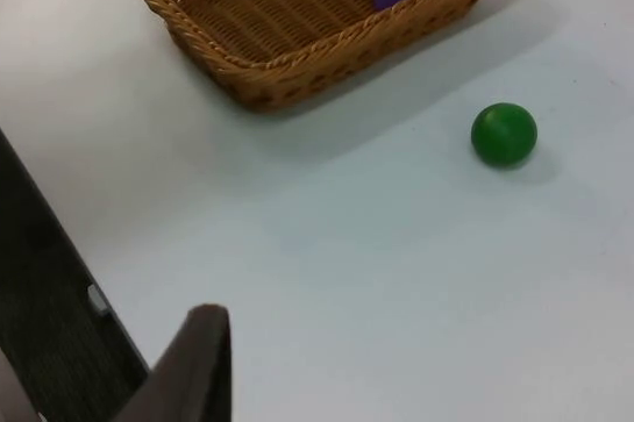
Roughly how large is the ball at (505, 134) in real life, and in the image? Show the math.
Physical span ≈ 4.3 cm
Endpoints: (471, 134), (536, 134)
Span in the image = 536 - 471 = 65 px
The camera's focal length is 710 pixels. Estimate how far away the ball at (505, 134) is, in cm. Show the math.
Distance from the camera = focal length * physical span / span in the image = 710 * 4.3 / 65 = 47.0 cm
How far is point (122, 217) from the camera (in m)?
0.49
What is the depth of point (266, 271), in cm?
45.4
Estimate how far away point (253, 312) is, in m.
0.43
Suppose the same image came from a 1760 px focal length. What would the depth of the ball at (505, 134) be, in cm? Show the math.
Distance from the camera = focal length * physical span / span in the image = 1760 * 4.3 / 65 = 116.4 cm
